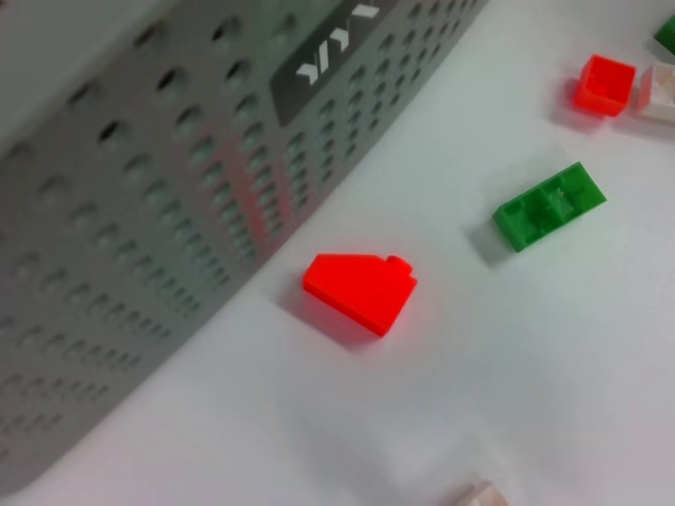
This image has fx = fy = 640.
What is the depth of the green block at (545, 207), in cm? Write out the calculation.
Physical span ≈ 3.3 cm
Edges: (503, 232), (592, 180)
Apparent span = √((592 - 503)² + (232 - 180)²) = 103 px
Depth = focal length × physical span / apparent span = 640 × 3.3 / 103 = 20.5 cm
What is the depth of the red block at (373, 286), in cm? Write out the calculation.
Physical span ≈ 3.0 cm
Edges: (319, 254), (403, 305)
Apparent span = √((403 - 319)² + (305 - 254)²) = 98 px
Depth = focal length × physical span / apparent span = 640 × 3.0 / 98 = 19.6 cm
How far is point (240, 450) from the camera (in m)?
0.200
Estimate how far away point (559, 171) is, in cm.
22.5
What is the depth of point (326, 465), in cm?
20.0
